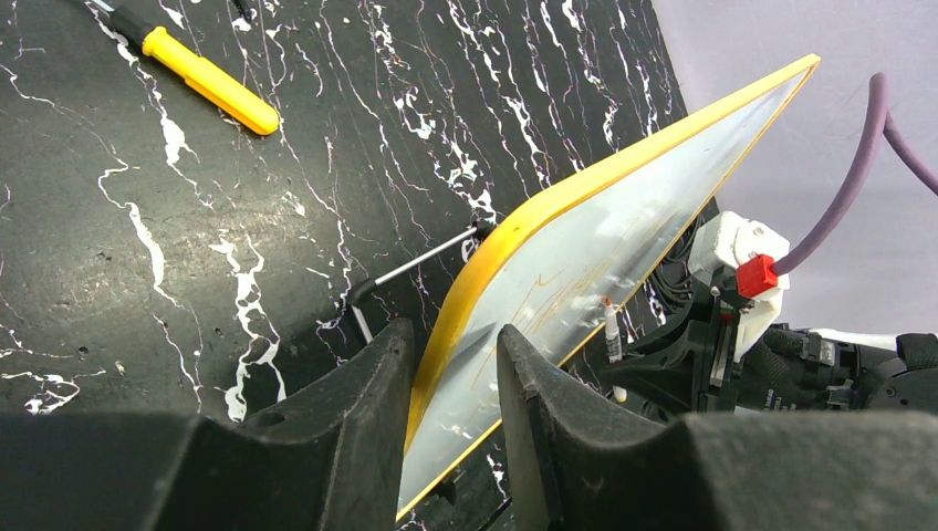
Q1. An arrow in the image starts at the thin metal rod at pixel 431,253 and ends at the white marker at pixel 614,342. Ignoring vertical movement, which way does it point, right or left?
A1. right

Q2. In pixel coordinates with the origin at the top-left and y increasing downward, which has the larger y value: the white marker at pixel 614,342 or the yellow-handled screwdriver at pixel 206,77?
A2. the white marker

Q3. Moving from the white marker at pixel 614,342 to the thin metal rod at pixel 431,253, does the horizontal pixel coordinate increase?
A3. no

